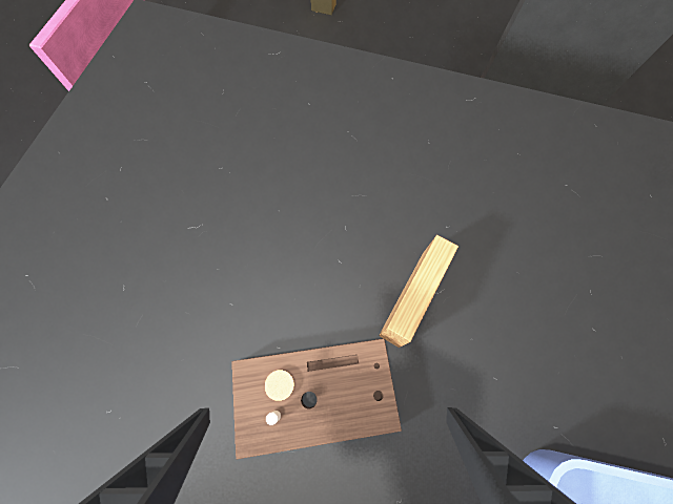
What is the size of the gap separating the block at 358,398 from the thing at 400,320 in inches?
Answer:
0.2 inches
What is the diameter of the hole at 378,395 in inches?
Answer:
0.4 inches
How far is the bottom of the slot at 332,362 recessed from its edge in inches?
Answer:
0.4 inches
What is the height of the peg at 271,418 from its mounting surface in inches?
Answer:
1.2 inches
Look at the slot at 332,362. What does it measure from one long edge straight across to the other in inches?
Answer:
0.4 inches
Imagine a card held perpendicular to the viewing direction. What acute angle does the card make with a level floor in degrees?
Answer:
21°
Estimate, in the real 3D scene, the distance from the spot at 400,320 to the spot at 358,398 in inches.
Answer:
3.7 inches
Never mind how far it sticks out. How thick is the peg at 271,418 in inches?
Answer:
0.4 inches
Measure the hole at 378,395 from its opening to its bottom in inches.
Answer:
0.6 inches
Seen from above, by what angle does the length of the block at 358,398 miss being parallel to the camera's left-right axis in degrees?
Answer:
8°
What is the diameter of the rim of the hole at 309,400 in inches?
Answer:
0.7 inches
